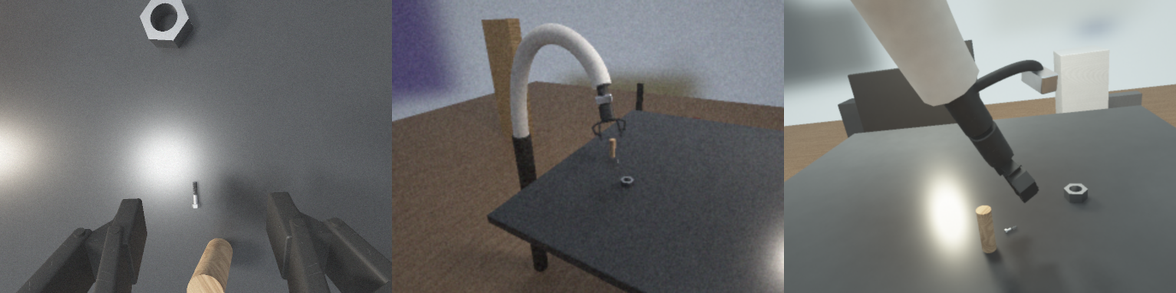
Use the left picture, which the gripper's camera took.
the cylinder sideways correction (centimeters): 0.5 to the right
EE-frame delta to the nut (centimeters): 3.8 to the left, 9.4 up, 16.3 forward
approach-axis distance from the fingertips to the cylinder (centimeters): 0.8
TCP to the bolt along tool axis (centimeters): 9.0
